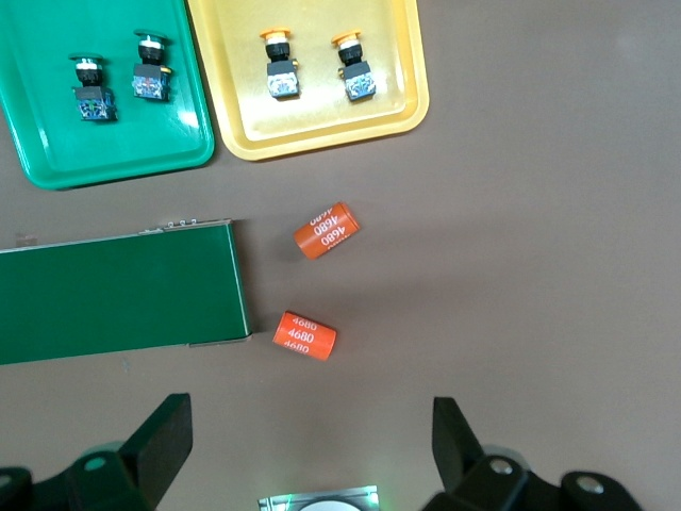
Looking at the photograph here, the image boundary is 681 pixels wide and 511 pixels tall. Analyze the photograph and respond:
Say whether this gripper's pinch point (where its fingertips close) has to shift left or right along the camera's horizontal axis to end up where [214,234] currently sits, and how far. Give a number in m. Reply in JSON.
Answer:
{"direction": "left", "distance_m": 0.148}

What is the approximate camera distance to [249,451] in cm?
65.7

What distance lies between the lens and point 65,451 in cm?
65.3

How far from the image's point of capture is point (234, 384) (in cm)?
62.9

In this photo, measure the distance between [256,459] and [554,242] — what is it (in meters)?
0.566

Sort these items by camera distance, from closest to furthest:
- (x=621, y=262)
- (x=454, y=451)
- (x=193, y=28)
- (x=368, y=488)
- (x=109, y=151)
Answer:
(x=454, y=451)
(x=193, y=28)
(x=109, y=151)
(x=621, y=262)
(x=368, y=488)

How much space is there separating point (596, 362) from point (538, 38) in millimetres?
472

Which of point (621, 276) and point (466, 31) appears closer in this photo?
point (466, 31)

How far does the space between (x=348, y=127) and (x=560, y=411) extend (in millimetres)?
543

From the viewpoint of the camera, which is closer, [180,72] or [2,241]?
[180,72]

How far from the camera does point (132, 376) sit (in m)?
0.623

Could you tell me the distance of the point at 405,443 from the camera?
656 millimetres

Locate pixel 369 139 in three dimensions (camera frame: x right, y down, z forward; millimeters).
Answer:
(35, -156, 547)

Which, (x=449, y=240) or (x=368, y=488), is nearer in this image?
(x=449, y=240)

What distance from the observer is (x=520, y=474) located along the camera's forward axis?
10.1 centimetres

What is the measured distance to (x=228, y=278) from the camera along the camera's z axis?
522 millimetres

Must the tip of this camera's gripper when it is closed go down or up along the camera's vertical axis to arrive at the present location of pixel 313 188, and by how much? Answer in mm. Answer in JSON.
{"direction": "up", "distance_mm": 153}

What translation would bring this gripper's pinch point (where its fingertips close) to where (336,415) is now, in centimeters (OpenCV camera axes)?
(0.1, 18.8, 47.9)

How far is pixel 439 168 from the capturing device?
0.555m

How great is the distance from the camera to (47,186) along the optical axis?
53.4cm

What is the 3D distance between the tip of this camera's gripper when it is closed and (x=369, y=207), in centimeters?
42.6

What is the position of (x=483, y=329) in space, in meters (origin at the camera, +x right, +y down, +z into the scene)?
(0.208, 0.107, 0.610)

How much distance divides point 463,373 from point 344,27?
51.3 centimetres

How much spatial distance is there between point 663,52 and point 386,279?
46.0 centimetres

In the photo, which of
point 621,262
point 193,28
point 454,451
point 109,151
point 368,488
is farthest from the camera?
point 368,488

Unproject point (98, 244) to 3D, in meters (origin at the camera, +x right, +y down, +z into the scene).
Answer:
(-0.303, -0.016, 0.506)

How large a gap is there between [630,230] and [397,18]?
43.2 centimetres
